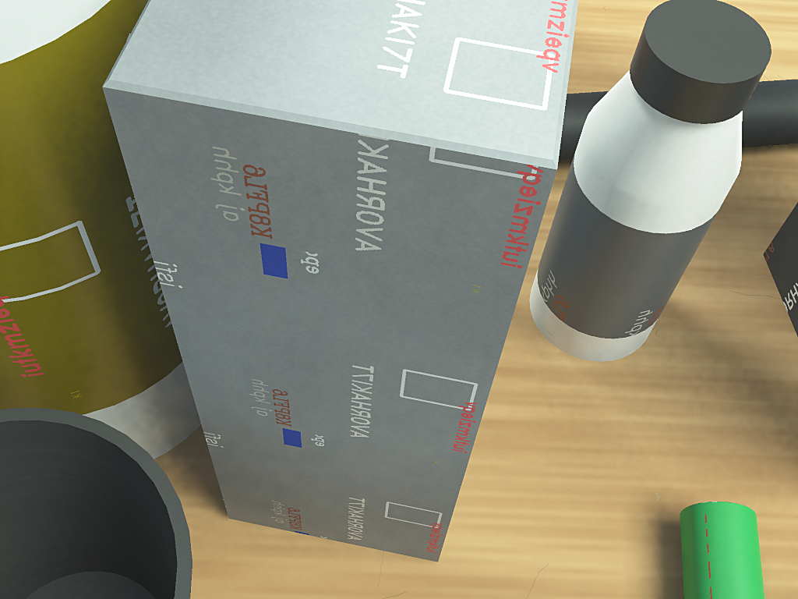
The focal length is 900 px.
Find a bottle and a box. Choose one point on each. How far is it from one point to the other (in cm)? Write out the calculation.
Bottle: at (647, 178), depth ≈ 22.9 cm
Box: at (343, 236), depth ≈ 13.9 cm
Gap in the image plane ≈ 7.5 cm
Depth gap = 22.9 - 13.9 = 9.0 cm
Straight-line distance = √(gap in the image plane² + depth gap²) = √(7.5² + 9.0²) = 11.7 cm
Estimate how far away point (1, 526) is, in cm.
22.1
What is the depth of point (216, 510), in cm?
26.5
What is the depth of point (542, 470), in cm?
27.8
